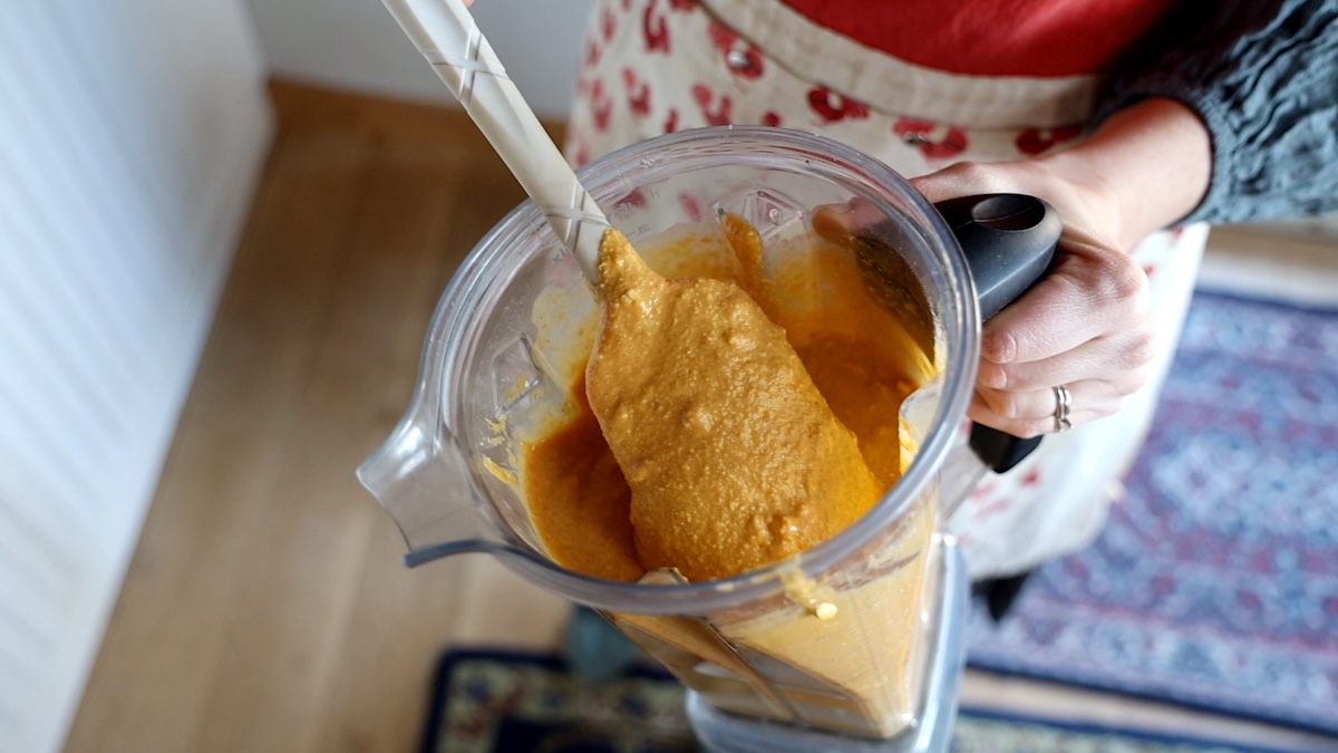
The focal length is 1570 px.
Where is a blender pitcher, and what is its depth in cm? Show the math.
Location: (771, 614)
Endpoints: (461, 271), (963, 571)
Apparent span = sqrt((963 - 461)^2 + (571 - 271)^2) = 585 px
Physical span: about 18.2 cm
Depth = focal length * physical span / apparent span = 1570 * 18.2 / 585 = 48.8 cm
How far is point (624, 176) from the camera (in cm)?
49.8
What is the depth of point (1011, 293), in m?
0.471
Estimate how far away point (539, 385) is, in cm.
51.4
